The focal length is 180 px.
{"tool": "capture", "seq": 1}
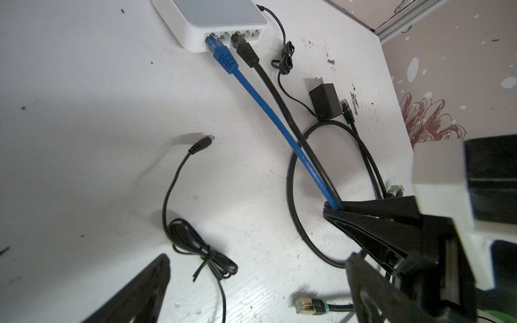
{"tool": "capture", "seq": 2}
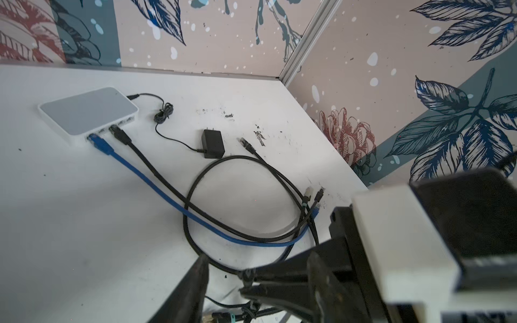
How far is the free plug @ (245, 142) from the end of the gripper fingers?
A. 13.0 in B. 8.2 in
A
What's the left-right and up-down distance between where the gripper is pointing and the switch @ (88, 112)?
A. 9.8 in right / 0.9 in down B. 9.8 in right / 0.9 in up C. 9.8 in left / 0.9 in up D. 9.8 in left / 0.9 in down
C
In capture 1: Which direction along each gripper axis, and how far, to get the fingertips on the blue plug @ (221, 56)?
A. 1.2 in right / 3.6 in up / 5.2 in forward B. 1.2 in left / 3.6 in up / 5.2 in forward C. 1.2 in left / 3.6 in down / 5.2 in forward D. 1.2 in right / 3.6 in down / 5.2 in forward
B
